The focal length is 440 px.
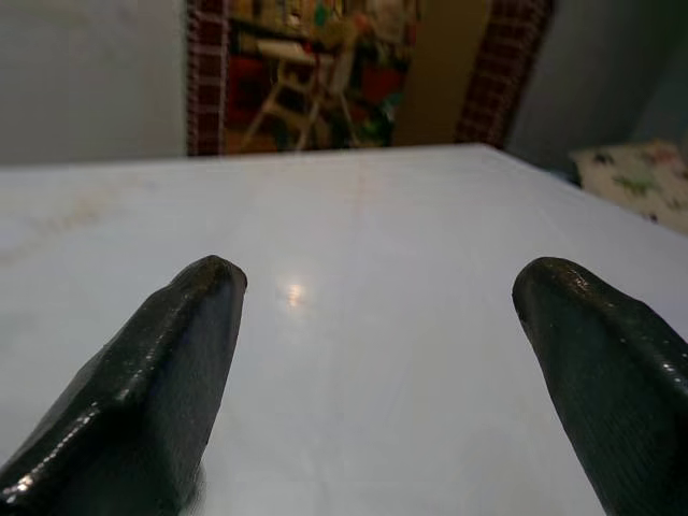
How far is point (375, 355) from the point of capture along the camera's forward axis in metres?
0.278

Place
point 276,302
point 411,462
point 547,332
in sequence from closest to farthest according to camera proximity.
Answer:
point 547,332, point 411,462, point 276,302

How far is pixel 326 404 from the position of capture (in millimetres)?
237

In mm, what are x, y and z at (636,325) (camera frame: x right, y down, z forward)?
(47, 11, 69)

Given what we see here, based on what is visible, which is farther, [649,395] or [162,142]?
[162,142]

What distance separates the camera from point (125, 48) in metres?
0.794

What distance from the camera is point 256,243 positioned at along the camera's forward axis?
14.87 inches

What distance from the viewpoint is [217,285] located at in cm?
8.6

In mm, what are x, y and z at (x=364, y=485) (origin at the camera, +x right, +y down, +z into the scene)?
(11, 107, 200)

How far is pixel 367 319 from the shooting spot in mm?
309

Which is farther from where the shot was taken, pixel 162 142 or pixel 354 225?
pixel 162 142

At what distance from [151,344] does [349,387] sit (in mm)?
200

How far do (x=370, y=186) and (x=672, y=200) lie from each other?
1004 mm

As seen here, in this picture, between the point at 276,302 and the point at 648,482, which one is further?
the point at 276,302

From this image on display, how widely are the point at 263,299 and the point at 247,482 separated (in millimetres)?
137

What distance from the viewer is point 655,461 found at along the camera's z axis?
0.062m

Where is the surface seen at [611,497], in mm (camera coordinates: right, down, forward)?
(44, 39, 70)

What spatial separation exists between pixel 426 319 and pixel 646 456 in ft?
0.850

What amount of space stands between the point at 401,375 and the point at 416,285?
0.109 meters

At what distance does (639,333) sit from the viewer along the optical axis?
0.068m

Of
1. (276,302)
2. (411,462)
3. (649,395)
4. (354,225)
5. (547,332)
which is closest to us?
(649,395)

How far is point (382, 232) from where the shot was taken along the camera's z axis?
0.439 m

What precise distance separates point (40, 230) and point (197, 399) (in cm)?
34.2
